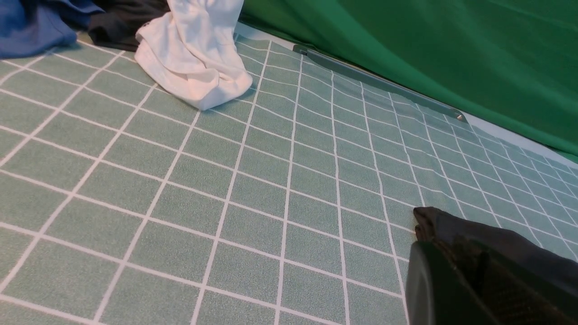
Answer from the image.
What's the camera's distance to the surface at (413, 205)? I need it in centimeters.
41.0 cm.
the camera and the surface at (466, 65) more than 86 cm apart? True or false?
False.
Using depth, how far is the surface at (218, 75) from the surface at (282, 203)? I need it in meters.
0.166 m.
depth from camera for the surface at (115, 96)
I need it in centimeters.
38.7 cm.
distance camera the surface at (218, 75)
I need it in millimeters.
428 mm.
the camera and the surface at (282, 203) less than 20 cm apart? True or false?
False.
